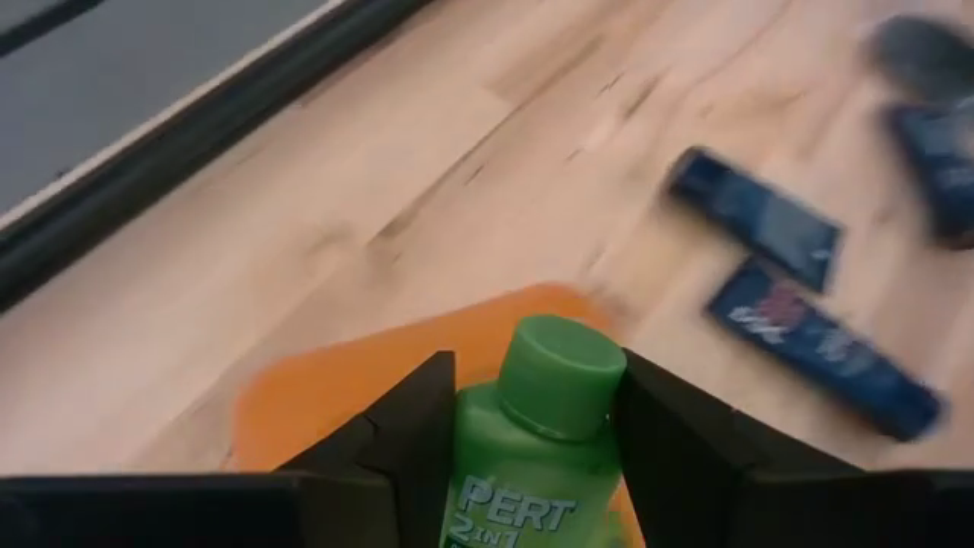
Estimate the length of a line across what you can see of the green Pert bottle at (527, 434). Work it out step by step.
Actual span ≈ 3.1 cm
Endpoints: (456, 427), (614, 444)
Span in the image = √((614 - 456)² + (444 - 427)²) = 159 px
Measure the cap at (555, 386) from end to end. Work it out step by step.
Actual span ≈ 2.3 cm
Endpoints: (539, 432), (579, 323)
Span in the image = √((579 - 539)² + (432 - 323)²) = 116 px
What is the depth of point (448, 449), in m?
0.089
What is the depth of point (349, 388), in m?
0.162
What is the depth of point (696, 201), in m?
0.259
